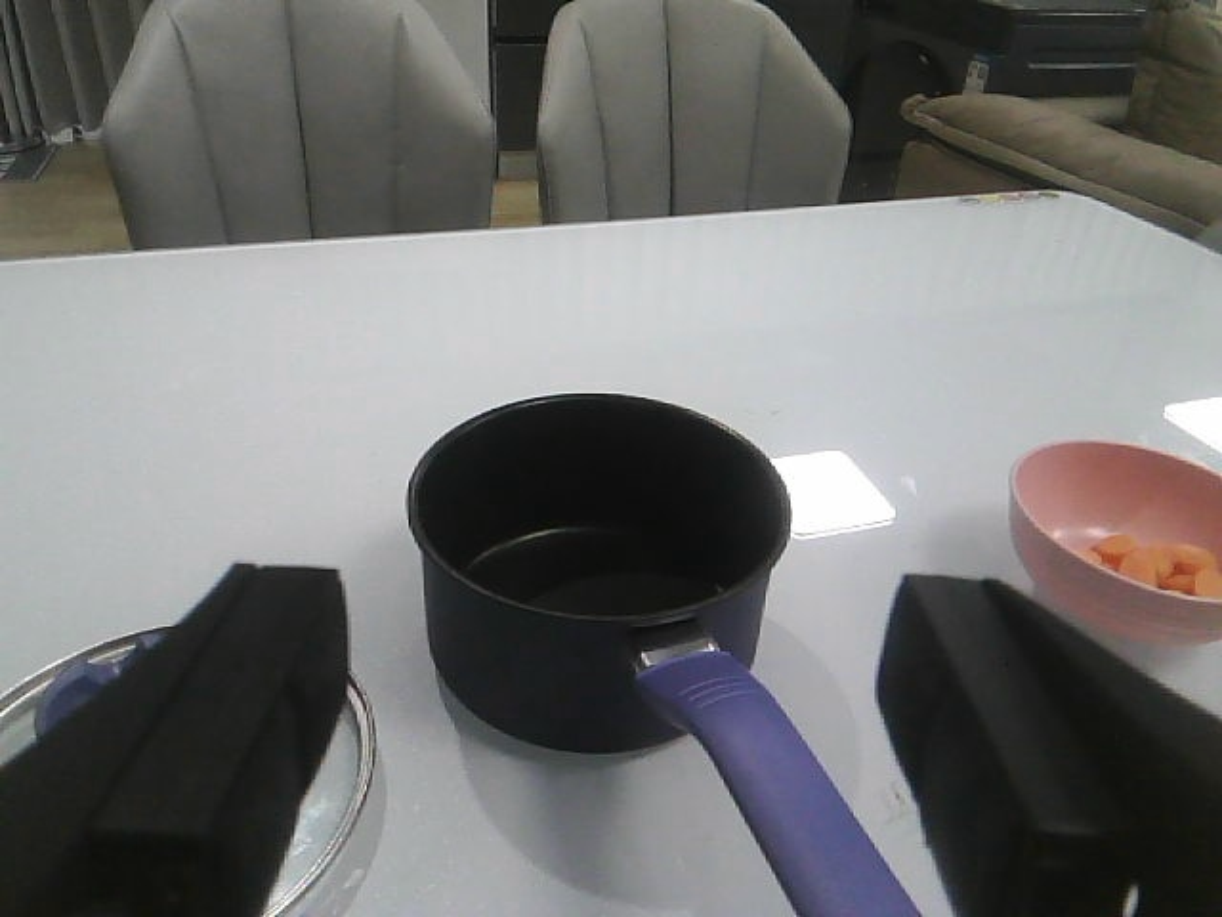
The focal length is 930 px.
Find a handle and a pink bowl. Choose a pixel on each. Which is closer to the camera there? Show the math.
Handle: pixel (825, 860), depth ~ 25.6 cm
Pink bowl: pixel (1075, 491), depth ~ 52.9 cm
Depths: 25.6 < 52.9
Closer: handle
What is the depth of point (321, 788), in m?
0.384
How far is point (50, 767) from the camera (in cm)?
7.2
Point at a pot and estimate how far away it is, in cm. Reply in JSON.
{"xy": [600, 533], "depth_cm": 51.9}
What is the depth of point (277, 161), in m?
1.288
